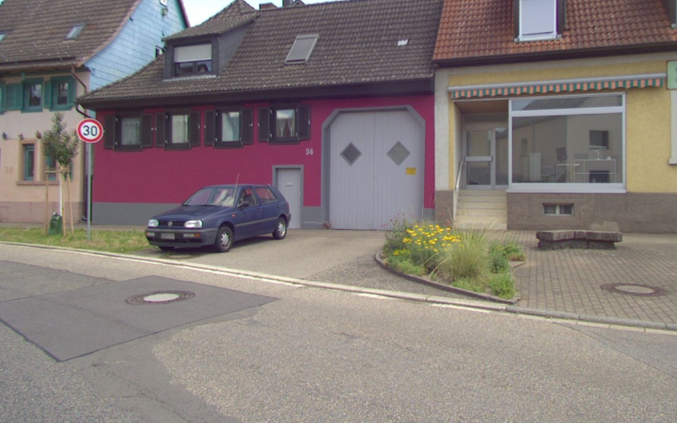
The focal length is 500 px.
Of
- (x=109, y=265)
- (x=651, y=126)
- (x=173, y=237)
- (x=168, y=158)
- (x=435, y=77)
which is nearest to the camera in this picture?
(x=109, y=265)

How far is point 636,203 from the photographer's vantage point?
502 inches

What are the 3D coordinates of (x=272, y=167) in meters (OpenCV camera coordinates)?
(-2.15, -1.39, 16.47)

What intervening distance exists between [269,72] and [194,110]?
9.75 ft

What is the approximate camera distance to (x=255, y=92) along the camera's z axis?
51.4 feet

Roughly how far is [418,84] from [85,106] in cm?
1212

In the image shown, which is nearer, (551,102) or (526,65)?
(526,65)

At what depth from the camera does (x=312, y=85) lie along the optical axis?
1511 cm

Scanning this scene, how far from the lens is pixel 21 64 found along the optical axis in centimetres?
1983

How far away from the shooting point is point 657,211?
12.5 m

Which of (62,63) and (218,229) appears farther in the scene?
(62,63)

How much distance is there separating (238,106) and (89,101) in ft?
18.7

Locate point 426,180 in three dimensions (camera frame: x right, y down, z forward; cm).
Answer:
(259, -89, 1474)

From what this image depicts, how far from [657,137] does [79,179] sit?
19173mm

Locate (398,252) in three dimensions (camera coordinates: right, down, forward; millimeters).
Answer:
(1168, 766, 9821)

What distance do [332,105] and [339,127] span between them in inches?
27.4

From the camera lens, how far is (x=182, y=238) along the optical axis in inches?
401

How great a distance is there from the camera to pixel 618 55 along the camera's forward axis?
12786 mm

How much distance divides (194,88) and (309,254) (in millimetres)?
9244

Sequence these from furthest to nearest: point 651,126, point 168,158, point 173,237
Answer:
point 168,158 > point 651,126 > point 173,237

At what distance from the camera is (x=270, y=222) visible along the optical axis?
41.0ft

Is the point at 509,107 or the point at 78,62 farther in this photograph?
the point at 78,62

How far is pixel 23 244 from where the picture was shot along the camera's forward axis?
1311 cm
